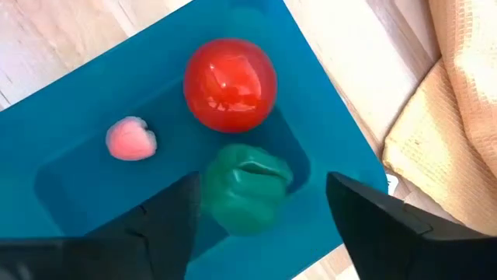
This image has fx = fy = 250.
(1) Which lies at a greater distance from the gripper's fingertips, the red ball or the dark green pepper?
Solution: The red ball
(2) gripper close to the teal tupperware: should it move right or left to back off?
Solution: Right
(3) If the gripper travels 2.6 cm the way it's pointing, do its fingertips pass the point level with the teal tupperware? Return a boolean.
Solution: False
